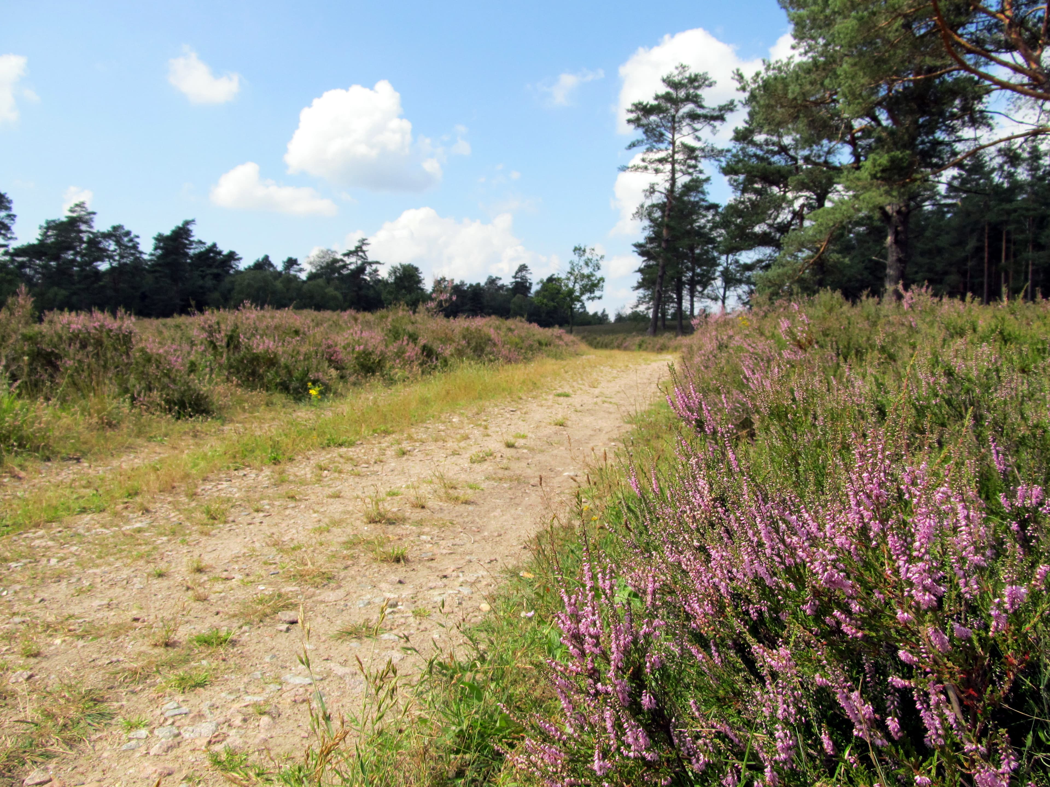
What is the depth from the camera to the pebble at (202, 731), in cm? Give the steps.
Opposite edges: (181, 732), (217, 728)
Physical size across the line of sight: about 15.6 cm
Size in the image = sqrt((217 - 181)^2 + (732 - 728)^2) = 36 px
Focal length: about 530 px
Depth = focal length * physical size / size in the image = 530 * 15.6 / 36 = 229.7 cm
